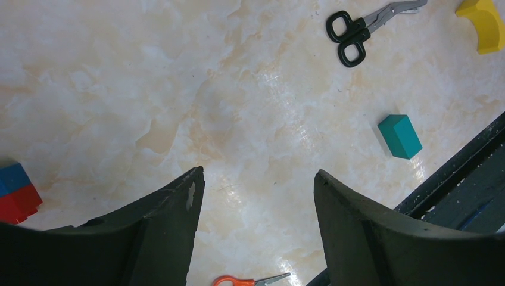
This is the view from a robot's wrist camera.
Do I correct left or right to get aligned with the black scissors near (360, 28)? right
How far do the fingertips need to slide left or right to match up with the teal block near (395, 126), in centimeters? right by 16.1
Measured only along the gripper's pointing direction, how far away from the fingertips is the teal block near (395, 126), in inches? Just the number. 4.9
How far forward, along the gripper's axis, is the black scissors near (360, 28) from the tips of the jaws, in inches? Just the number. 8.1
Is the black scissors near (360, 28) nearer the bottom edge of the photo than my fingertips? no
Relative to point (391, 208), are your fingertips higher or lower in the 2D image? higher
